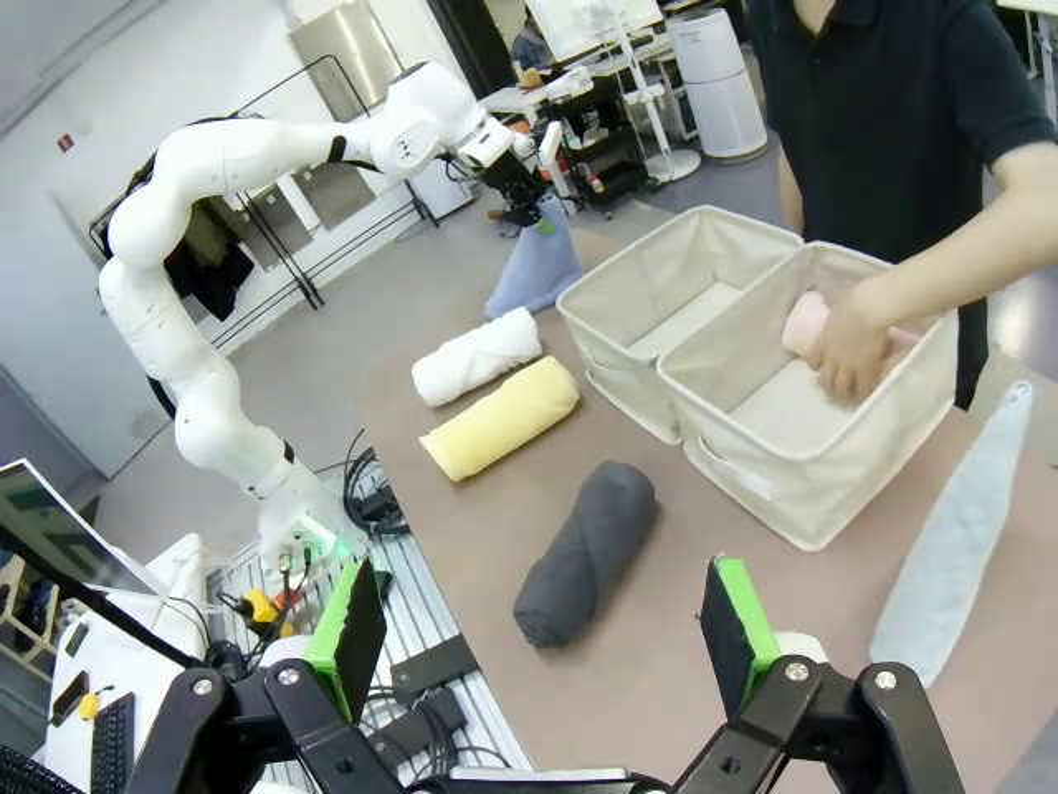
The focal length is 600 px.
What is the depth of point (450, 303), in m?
3.155
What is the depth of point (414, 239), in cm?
413.4
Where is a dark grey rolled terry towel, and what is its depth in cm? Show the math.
Position in the image: (587, 554)
Opposite edges: (533, 646), (640, 471)
Size in pixels = √((640 − 533)² + (646 − 471)²) = 205 px
Actual size ≈ 21.2 cm
Depth = focal length × actual size ÷ size in pixels = 600 × 21.2 ÷ 205 = 62.0 cm
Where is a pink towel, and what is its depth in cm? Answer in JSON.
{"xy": [809, 320], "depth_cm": 66.6}
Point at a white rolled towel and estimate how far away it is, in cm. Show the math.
Position in the image: (476, 354)
Opposite edges: (417, 388), (536, 326)
Size in pixels = √((536 − 417)² + (388 − 326)²) = 134 px
Actual size ≈ 21.1 cm
Depth = focal length × actual size ÷ size in pixels = 600 × 21.1 ÷ 134 = 94.5 cm
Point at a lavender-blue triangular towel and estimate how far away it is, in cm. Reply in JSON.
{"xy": [538, 273], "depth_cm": 101.9}
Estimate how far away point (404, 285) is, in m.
3.602
